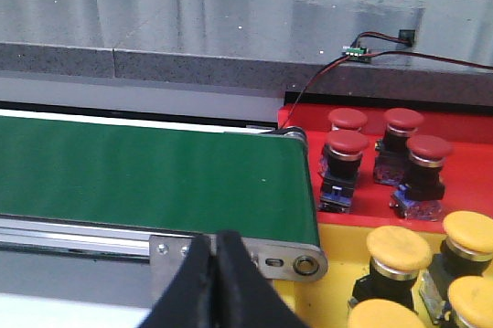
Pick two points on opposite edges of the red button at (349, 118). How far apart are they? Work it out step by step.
Real span ≈ 3.6 cm
Edges: (328, 118), (367, 118)
Span in pixels = 367 - 328 = 39 px
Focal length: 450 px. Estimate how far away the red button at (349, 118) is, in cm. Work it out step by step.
Depth = focal length · real span / span in pixels = 450 · 3.6 / 39 = 41.5 cm
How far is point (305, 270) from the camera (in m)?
0.290
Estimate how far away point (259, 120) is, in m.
0.599
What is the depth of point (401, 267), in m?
0.263
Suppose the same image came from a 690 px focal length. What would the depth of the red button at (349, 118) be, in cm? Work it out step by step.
Depth = focal length · real span / span in pixels = 690 · 3.6 / 39 = 63.7 cm
